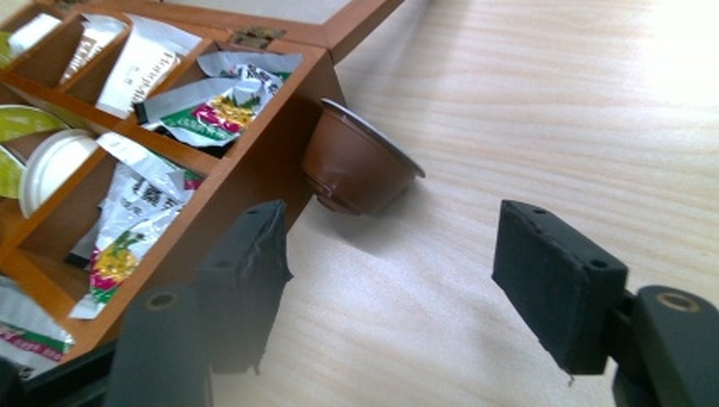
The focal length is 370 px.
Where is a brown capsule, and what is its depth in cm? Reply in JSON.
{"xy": [356, 170], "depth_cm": 14.1}
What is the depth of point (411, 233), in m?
0.159
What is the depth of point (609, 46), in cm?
18.4
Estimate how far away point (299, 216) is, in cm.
17.6
